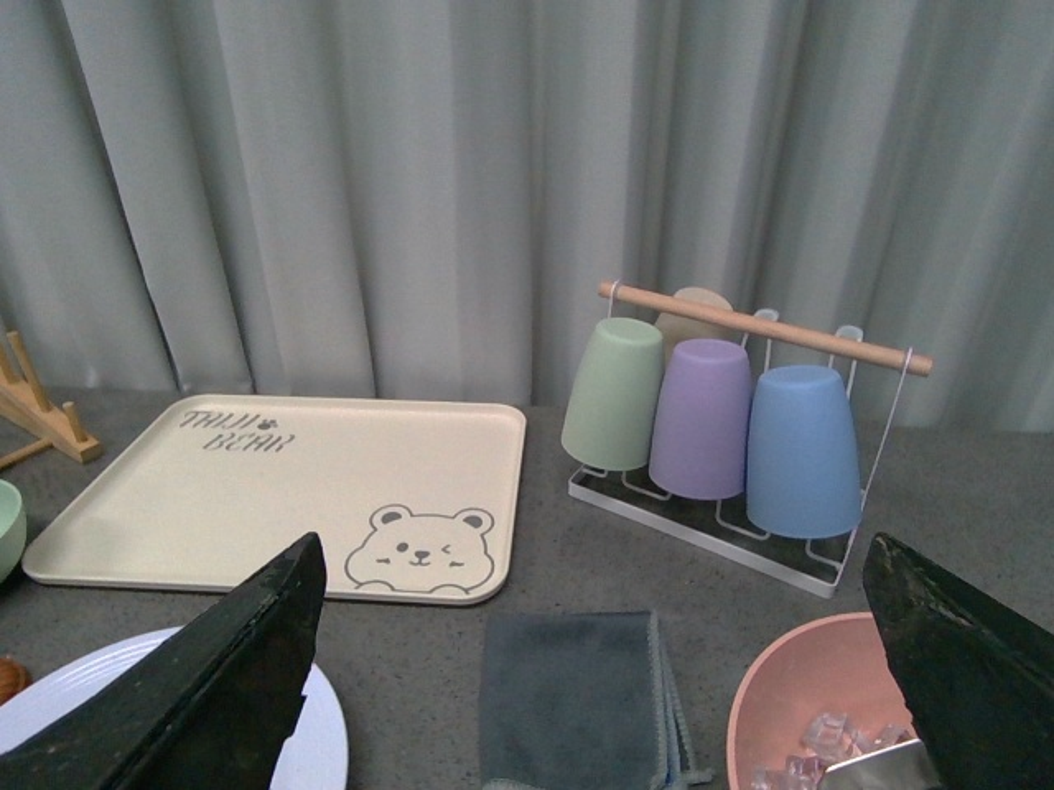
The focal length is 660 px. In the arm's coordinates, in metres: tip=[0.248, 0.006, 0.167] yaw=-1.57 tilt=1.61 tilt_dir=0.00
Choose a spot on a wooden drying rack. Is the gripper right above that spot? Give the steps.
Wooden drying rack: at (886, 357)
Where the gripper would land: below the picture
Offset right in the picture ≈ 0.236 m
Offset up in the picture ≈ 0.332 m
Picture right, in the arm's axes = (cos(yaw), sin(yaw)) = (cos(-1.57), sin(-1.57)) = (0.001, -1.000)
Picture up, in the arm's axes = (-sin(yaw), cos(yaw)) = (1.000, 0.001)
Move = offset right × picture right + offset up × picture up = 0.236 × (0.001, -1.000) + 0.332 × (1.000, 0.001) = (0.332, -0.236) m
Target = tip + move = (0.248, 0.006) + (0.332, -0.236) = (0.580, -0.230) m
Distance to move = √(0.332² + (-0.236)²) = 0.407 m
Lined up (within 0.02 m)? 0.407 ≥ 0.02, so no
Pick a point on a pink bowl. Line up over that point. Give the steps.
Pink bowl: at (820, 667)
Where the gripper would land: below the picture
Offset right in the picture ≈ 0.147 m
Offset up in the picture ≈ 0.168 m
Picture right, in the arm's axes = (cos(yaw), sin(yaw)) = (cos(-1.57), sin(-1.57)) = (0.001, -1.000)
Picture up, in the arm's axes = (-sin(yaw), cos(yaw)) = (1.000, 0.001)
Move = offset right × picture right + offset up × picture up = 0.147 × (0.001, -1.000) + 0.168 × (1.000, 0.001) = (0.168, -0.147) m
Target = tip + move = (0.248, 0.006) + (0.168, -0.147) = (0.416, -0.141) m
Distance to move = √(0.168² + (-0.147)²) = 0.223 m
Lined up already (within 0.02 m)? 0.223 ≥ 0.02, so no
